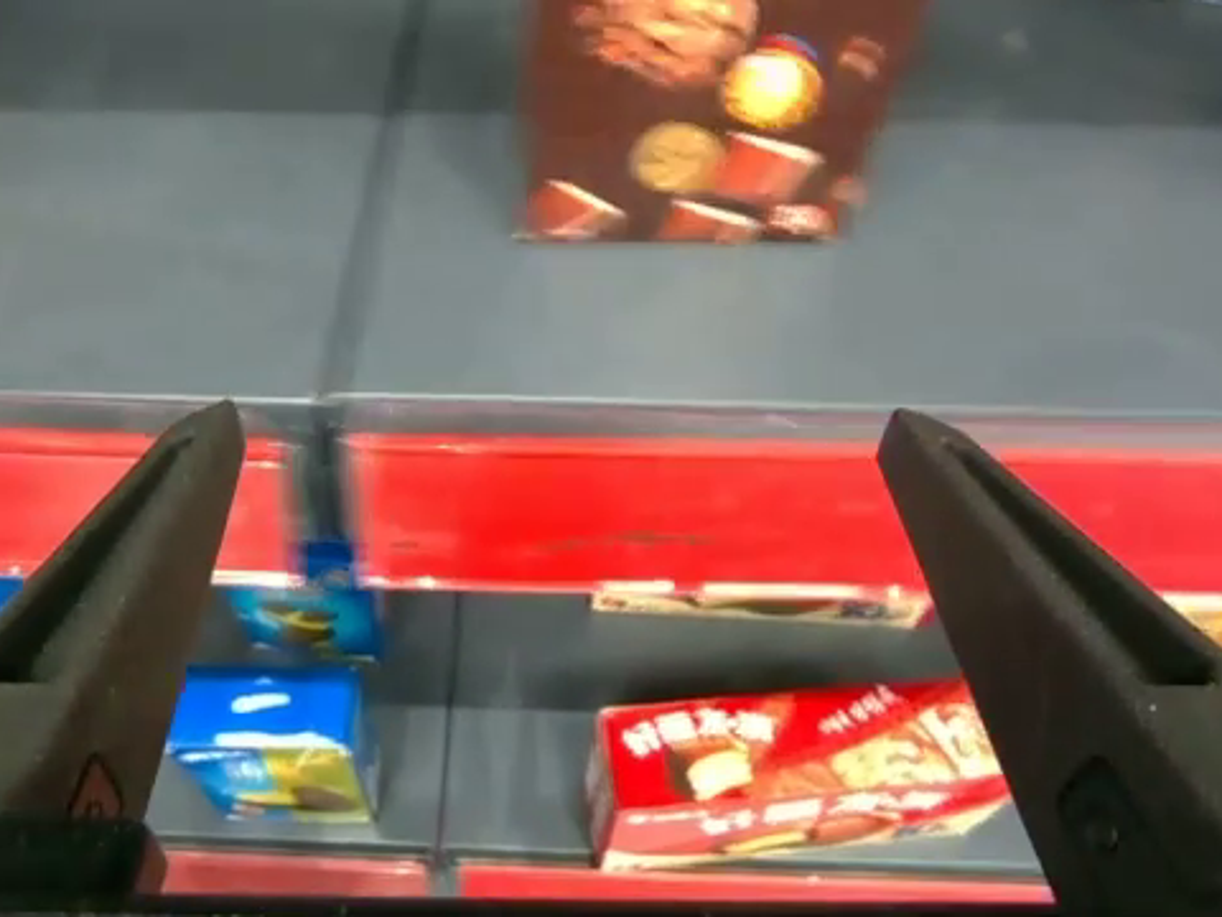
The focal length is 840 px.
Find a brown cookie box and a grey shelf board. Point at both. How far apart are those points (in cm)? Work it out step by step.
Brown cookie box: at (617, 118), depth ≈ 20.9 cm
Grey shelf board: at (1075, 271), depth ≈ 23.1 cm
Difference in the image plane ≈ 13.5 cm
Depth difference = 23.1 - 20.9 = 2.2 cm
Distance = sqrt(difference in the image plane^2 + depth difference^2) = sqrt(13.5^2 + 2.2^2) = 13.7 cm
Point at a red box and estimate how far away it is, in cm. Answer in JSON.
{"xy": [757, 775], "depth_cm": 44.0}
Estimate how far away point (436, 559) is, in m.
0.211
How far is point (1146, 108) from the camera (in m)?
0.283
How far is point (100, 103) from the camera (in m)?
0.290
